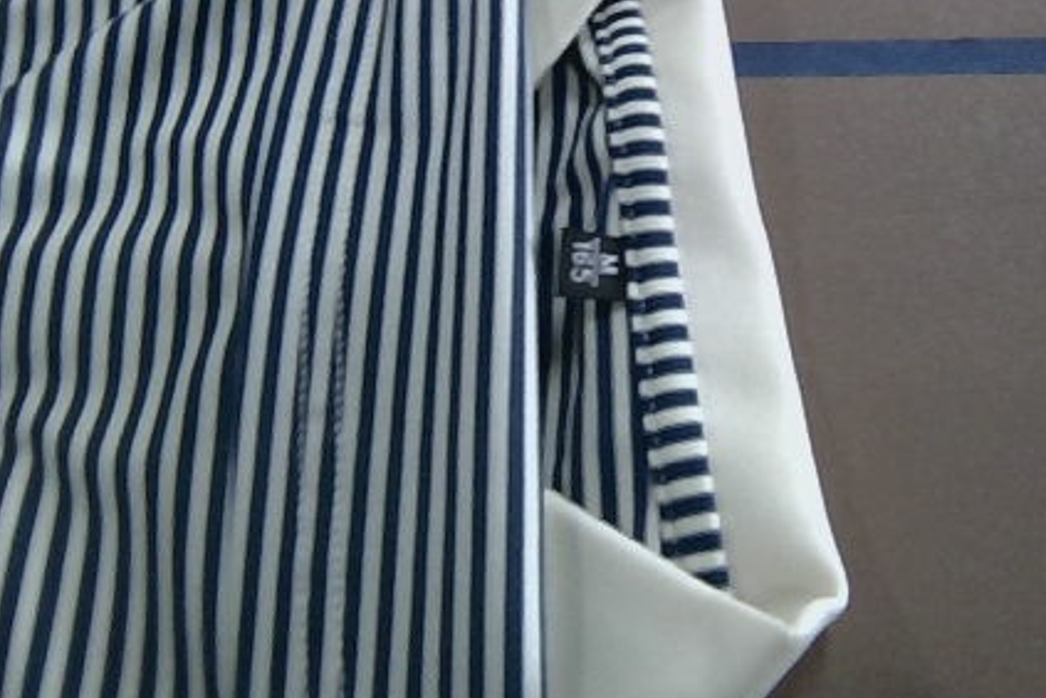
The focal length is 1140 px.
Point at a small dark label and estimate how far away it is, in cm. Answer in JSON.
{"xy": [589, 258], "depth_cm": 22.0}
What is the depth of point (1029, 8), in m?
0.276
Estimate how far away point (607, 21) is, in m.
0.241
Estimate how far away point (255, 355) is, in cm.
20.8
